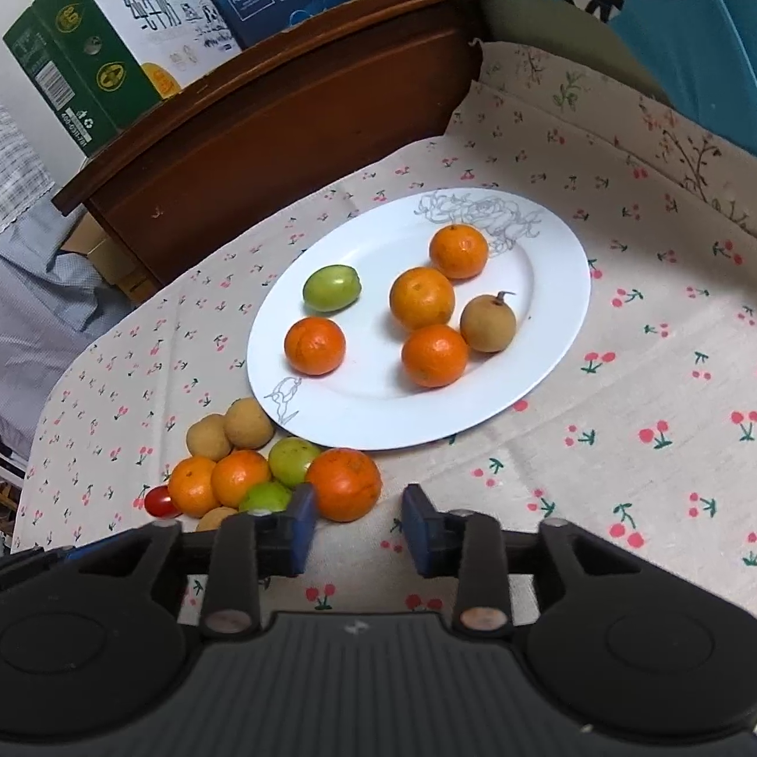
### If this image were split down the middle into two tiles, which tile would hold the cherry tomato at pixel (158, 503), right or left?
Left.

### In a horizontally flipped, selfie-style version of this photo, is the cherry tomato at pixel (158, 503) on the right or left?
Right.

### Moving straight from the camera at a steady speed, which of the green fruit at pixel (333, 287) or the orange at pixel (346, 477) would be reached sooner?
The orange.

